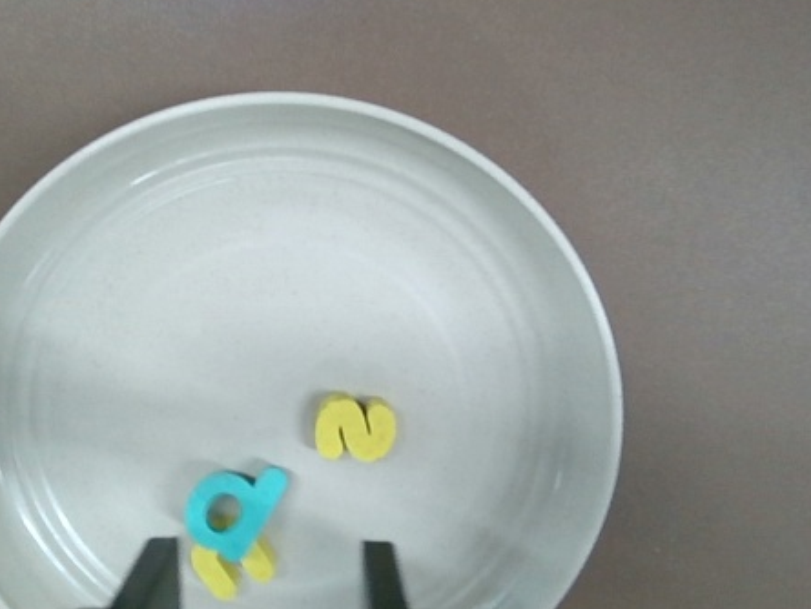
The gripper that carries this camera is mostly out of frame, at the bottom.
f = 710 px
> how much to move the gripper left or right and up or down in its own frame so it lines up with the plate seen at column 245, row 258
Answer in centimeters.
Move 1.1 centimeters to the left and 7.4 centimeters up.
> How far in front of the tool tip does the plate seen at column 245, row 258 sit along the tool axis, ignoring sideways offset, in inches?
Around 2.2 inches to go.
